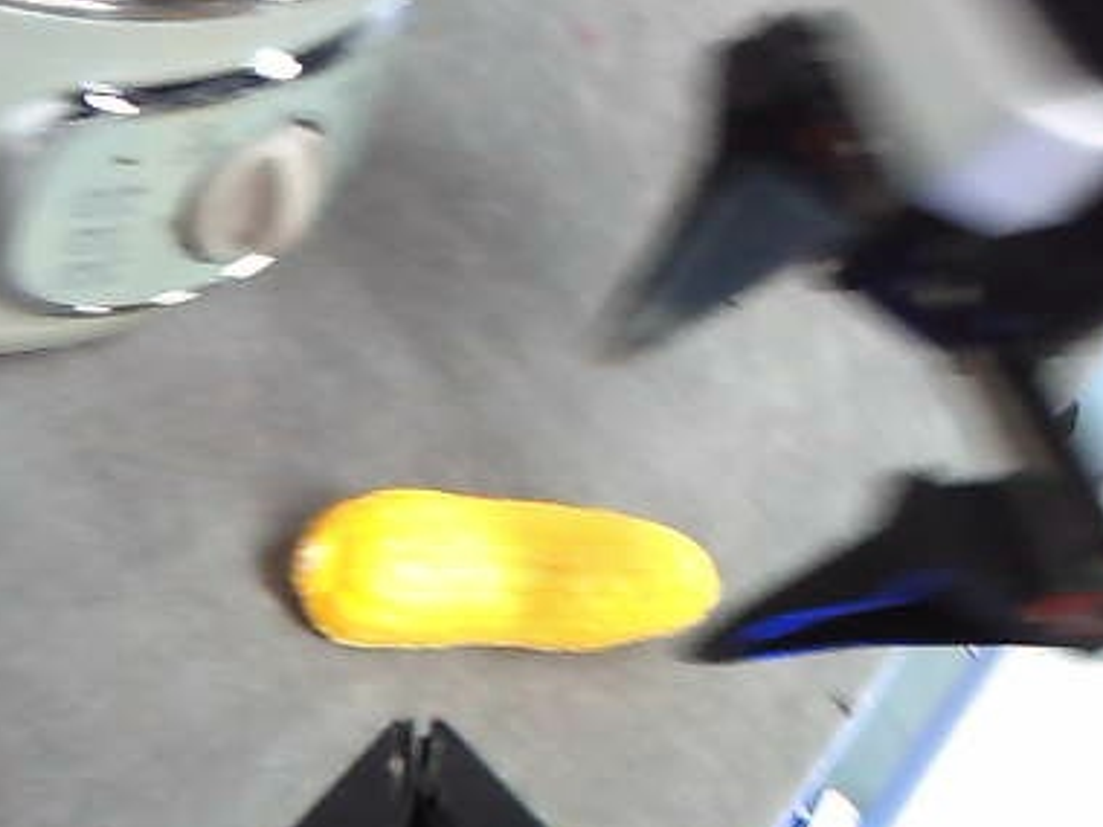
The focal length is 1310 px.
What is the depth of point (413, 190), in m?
0.47
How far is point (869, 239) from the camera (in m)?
0.25
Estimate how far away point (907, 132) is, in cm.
21.4
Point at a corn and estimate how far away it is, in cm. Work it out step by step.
Position in the image: (399, 570)
Edges: (503, 646), (507, 501)
Span in the image = sqrt((507 - 503)^2 + (646 - 501)^2) = 145 px
Actual span ≈ 4.1 cm
Distance = focal length * actual span / span in the image = 1310 * 4.1 / 145 = 37.0 cm
